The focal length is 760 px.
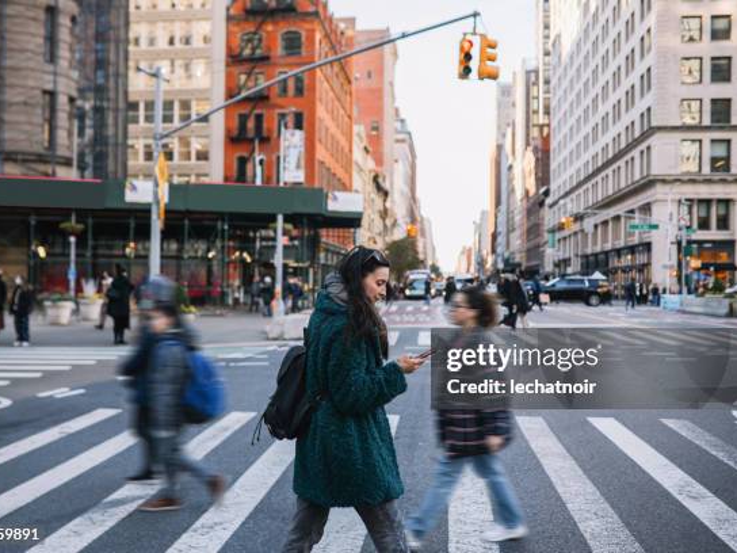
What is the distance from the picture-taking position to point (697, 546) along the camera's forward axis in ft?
16.8

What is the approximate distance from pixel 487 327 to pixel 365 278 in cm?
169

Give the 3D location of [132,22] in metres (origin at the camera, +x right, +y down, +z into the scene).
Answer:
(-19.06, -20.48, 60.76)

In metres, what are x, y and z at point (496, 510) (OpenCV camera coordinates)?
(0.89, 1.62, 5.27)

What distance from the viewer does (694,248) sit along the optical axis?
56.3m

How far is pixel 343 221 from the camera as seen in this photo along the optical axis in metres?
44.4

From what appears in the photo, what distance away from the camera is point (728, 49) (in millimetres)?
51776

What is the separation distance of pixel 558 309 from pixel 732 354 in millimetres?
31178

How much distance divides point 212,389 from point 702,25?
55.9m

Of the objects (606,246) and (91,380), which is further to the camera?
(606,246)

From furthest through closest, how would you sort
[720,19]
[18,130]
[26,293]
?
[720,19] > [18,130] > [26,293]

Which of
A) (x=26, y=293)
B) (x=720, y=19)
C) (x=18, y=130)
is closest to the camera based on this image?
(x=26, y=293)

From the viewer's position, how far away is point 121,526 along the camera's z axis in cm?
551

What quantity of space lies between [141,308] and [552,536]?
3543 mm

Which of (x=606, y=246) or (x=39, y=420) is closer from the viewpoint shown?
(x=39, y=420)

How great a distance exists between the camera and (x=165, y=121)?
60.5 metres

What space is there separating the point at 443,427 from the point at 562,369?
1260mm

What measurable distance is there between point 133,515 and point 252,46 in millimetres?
57312

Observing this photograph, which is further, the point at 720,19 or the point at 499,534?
the point at 720,19

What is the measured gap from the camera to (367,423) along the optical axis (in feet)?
11.8

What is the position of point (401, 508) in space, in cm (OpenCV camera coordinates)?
(26, 182, 592)

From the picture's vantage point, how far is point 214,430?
9.13 m

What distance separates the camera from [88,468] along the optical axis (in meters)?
7.27
